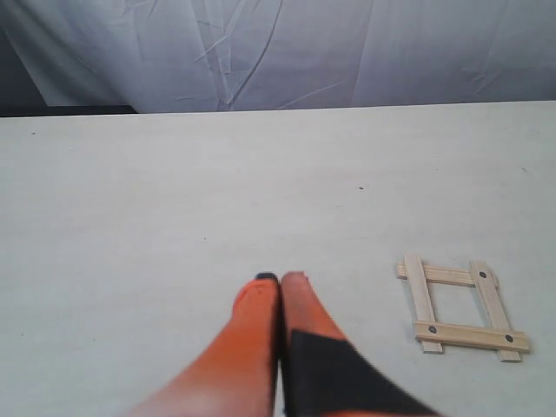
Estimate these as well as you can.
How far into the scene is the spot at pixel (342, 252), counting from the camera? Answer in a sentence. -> Measured from the camera, the spot at pixel (342, 252) is 50.1 centimeters away.
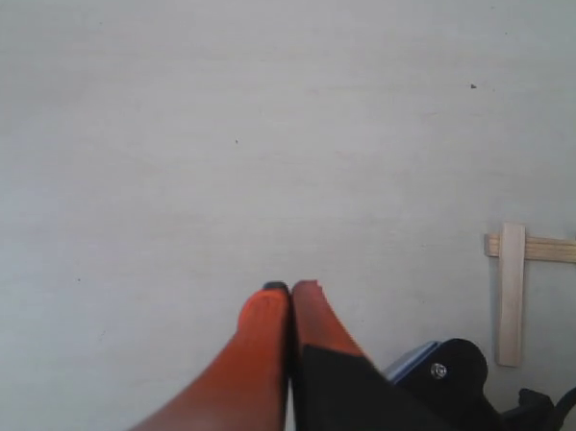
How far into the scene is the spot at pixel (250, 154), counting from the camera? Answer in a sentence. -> Measured from the camera, the spot at pixel (250, 154) is 37.6 centimeters away.
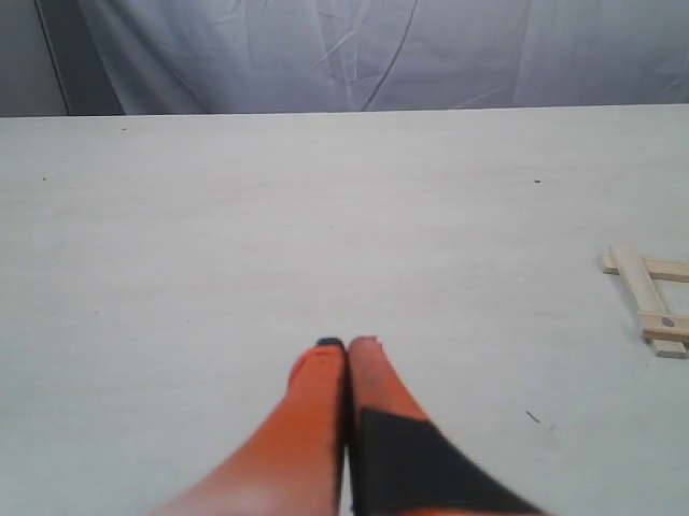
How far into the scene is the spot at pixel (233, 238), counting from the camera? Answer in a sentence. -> Measured from the camera, the spot at pixel (233, 238) is 45.0 centimeters away.
